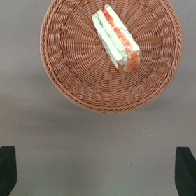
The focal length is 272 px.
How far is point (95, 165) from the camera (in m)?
0.676
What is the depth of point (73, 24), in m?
0.596
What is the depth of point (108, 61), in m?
0.612
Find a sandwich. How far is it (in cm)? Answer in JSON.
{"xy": [116, 38], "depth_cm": 50.8}
